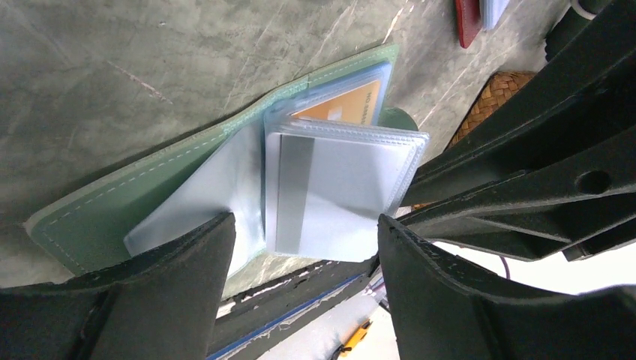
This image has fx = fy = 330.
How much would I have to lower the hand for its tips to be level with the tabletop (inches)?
1.1 inches
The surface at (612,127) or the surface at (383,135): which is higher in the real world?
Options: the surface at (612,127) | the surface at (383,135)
the surface at (612,127)
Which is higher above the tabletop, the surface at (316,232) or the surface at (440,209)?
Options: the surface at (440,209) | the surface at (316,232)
the surface at (440,209)
